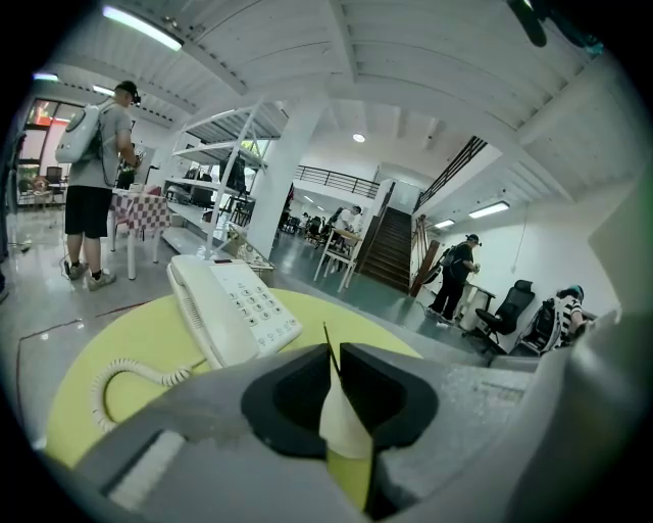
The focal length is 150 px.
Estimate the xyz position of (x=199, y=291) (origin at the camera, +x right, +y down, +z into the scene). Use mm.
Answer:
(-151, 32, 146)

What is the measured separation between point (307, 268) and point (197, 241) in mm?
1773

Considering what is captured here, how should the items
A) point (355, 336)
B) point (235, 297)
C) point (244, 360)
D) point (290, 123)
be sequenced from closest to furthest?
point (244, 360)
point (235, 297)
point (355, 336)
point (290, 123)

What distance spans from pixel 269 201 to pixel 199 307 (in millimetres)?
1655

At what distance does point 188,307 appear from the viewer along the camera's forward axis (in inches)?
5.77

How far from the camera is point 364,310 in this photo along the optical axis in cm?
156.2

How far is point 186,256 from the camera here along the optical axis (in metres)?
0.183

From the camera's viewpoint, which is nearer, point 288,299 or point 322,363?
point 322,363

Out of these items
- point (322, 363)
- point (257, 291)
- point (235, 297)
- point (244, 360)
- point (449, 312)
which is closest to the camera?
point (322, 363)

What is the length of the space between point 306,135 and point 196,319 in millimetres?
2031

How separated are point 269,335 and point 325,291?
1478 millimetres

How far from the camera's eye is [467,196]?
2.206 m

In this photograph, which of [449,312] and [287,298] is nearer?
[287,298]

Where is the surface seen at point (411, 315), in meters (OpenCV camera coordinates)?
(1.097, 0.686, 1.869)

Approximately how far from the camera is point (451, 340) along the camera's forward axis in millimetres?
1456

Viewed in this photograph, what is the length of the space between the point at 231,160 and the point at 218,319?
1540 mm

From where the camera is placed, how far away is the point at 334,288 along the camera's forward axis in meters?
1.846

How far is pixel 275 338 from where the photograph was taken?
0.665 feet

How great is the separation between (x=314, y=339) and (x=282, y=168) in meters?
1.748

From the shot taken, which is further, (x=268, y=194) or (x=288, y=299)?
(x=268, y=194)

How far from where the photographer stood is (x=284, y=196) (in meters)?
1.621

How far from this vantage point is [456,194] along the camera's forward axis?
7.680 ft

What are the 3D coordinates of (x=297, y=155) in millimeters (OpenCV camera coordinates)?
(-363, -1217, 1503)
